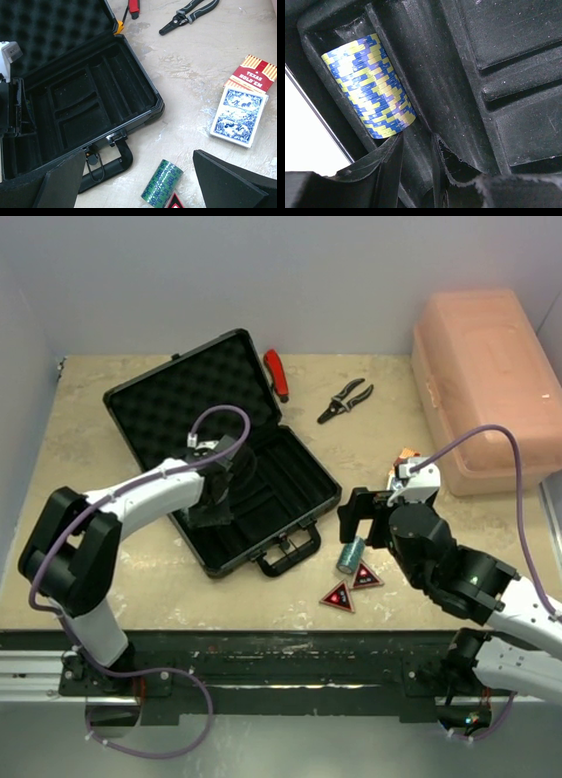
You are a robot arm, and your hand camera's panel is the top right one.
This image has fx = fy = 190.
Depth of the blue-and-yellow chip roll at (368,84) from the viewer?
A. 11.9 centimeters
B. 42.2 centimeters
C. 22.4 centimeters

A.

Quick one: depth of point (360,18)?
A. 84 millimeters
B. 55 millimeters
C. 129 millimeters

C.

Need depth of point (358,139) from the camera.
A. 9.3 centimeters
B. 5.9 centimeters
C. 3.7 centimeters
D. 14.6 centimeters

D.

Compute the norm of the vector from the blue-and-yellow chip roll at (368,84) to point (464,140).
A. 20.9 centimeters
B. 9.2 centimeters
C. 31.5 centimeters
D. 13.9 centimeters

B.

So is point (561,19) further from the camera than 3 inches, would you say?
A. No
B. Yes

B.

